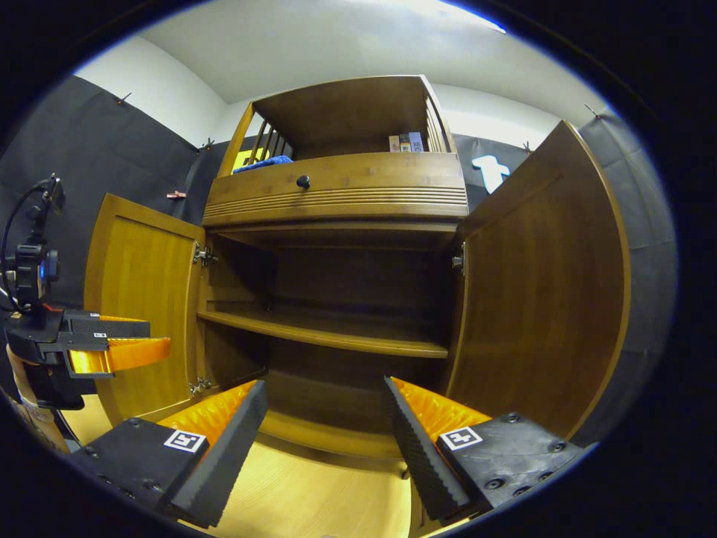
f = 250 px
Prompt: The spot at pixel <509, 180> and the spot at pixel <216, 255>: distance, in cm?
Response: The 3D distance between the spot at pixel <509, 180> and the spot at pixel <216, 255> comes to 60.0 cm.

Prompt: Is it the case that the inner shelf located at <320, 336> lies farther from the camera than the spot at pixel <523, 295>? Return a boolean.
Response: true

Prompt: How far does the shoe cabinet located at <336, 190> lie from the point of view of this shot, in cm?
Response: The shoe cabinet located at <336, 190> appears at a camera distance of 40.8 cm.

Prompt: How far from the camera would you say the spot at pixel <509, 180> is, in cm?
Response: The depth of the spot at pixel <509, 180> is 19.2 cm.

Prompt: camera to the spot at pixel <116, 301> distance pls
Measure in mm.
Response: From the viewpoint of this photo, the spot at pixel <116, 301> is 260 mm away.

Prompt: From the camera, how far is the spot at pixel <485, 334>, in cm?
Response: Along the camera's viewing axis, the spot at pixel <485, 334> is 24.7 cm out.

